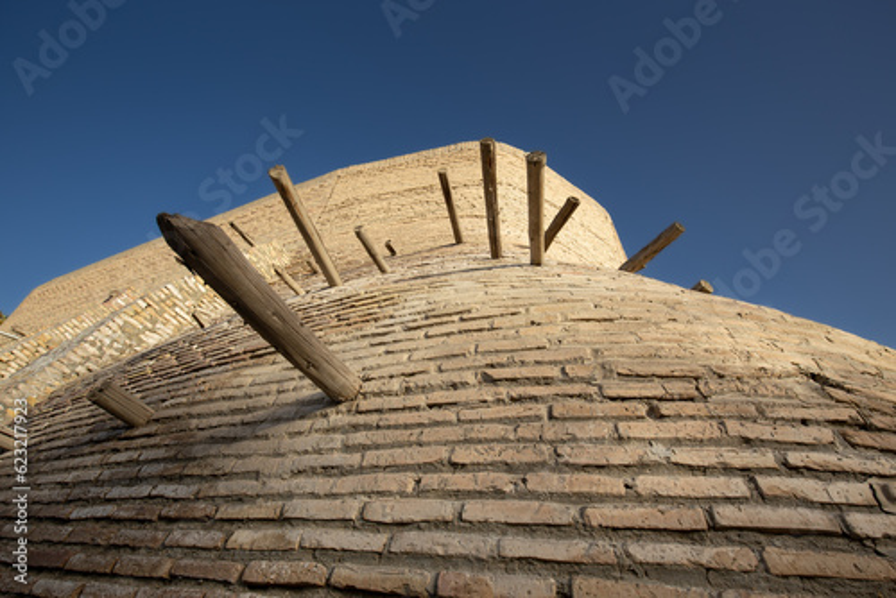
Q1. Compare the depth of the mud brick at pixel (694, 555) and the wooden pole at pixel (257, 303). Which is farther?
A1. The wooden pole

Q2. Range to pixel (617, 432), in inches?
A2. Roughly 39.9 in

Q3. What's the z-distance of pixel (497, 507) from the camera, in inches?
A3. Roughly 36.8 in

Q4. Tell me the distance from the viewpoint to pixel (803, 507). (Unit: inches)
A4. Roughly 33.1 in

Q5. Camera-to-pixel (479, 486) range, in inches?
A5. Roughly 38.6 in

